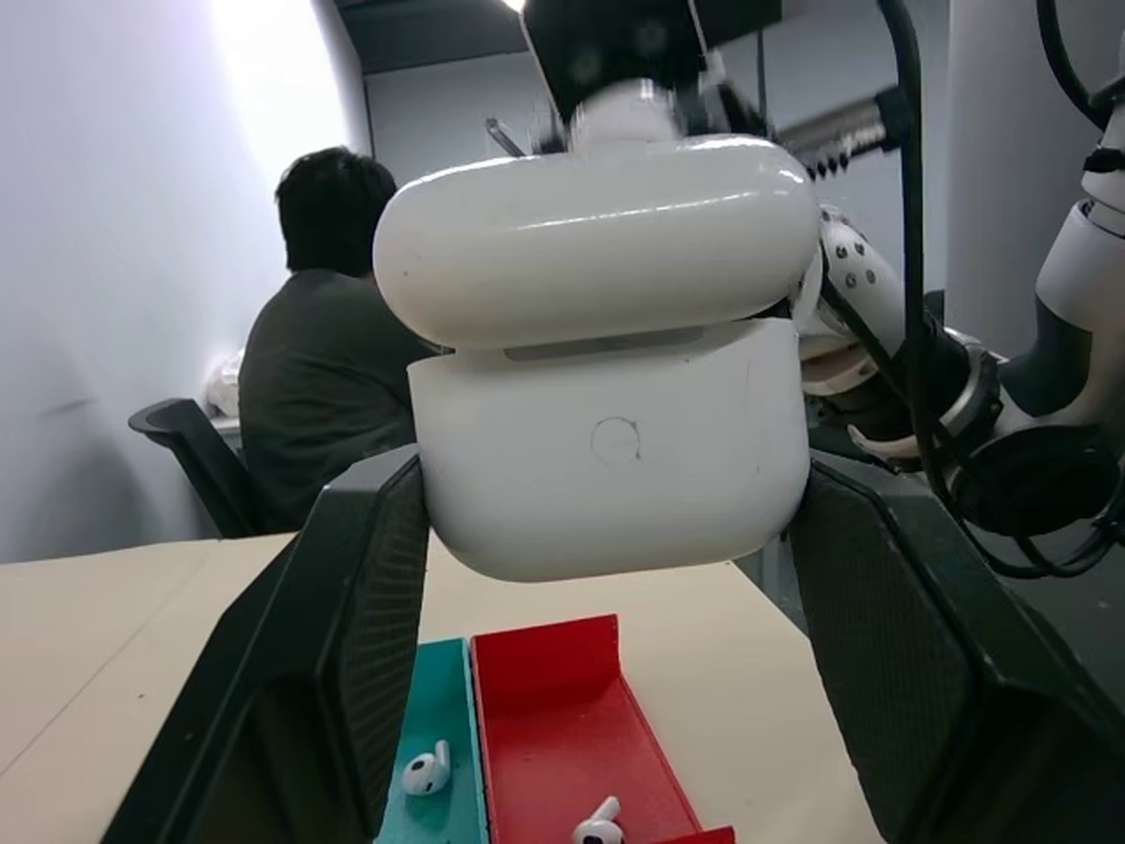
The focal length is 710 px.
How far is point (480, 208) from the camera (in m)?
0.079
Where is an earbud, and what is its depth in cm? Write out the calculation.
Position in the image: (428, 772)
Edge pixels: (406, 768), (450, 768)
Apparent size = 450 - 406 = 44 px
Physical size ≈ 2.0 cm
Distance from the camera = focal length × physical size / apparent size = 710 × 2.0 / 44 = 32.3 cm
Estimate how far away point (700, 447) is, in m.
0.086
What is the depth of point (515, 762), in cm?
33.7
